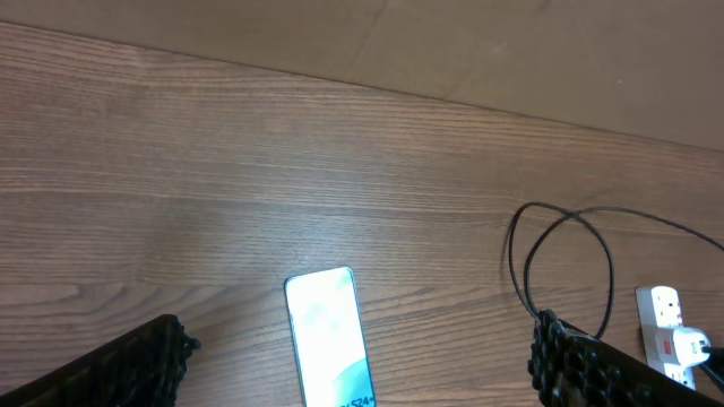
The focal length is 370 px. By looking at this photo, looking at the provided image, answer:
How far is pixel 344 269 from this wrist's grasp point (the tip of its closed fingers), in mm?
321

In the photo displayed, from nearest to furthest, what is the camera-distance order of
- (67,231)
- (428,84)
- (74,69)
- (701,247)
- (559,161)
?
(67,231) → (74,69) → (428,84) → (559,161) → (701,247)

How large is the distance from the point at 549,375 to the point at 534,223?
48.1 centimetres

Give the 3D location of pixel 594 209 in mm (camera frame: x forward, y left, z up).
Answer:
(571, -362, -9)

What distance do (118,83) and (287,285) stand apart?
0.279 metres

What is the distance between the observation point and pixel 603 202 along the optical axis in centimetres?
58.0

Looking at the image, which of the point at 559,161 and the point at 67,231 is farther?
the point at 559,161

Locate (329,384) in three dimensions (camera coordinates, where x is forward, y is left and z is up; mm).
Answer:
(385, 35, -190)

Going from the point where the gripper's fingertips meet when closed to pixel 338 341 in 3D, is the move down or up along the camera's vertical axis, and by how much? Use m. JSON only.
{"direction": "down", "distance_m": 0.115}

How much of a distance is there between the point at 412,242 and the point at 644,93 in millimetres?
387

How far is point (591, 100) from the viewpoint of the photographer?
0.518m

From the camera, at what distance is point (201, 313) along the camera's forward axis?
368 millimetres

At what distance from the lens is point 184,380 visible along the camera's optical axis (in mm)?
352

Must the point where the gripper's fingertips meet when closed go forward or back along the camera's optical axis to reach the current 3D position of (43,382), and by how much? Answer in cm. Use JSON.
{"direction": "back", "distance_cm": 3.4}

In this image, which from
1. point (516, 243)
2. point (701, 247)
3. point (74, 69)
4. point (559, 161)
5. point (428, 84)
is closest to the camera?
point (74, 69)

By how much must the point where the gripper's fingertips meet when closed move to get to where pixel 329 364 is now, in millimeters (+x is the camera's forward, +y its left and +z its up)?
(294, 34, -137)

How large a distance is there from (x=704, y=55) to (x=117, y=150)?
0.661m

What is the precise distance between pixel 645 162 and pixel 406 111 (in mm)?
458

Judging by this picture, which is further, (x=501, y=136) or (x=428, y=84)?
(x=501, y=136)

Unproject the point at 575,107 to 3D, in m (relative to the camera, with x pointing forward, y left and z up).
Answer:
(0.543, -0.316, 0.143)

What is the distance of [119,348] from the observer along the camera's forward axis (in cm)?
7.3

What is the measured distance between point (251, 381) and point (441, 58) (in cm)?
40.8

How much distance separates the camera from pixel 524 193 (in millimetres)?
531

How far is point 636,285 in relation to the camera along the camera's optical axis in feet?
1.867

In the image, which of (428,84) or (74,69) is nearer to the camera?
(74,69)

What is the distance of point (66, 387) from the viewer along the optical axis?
6.0cm

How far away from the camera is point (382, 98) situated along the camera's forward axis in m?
0.485
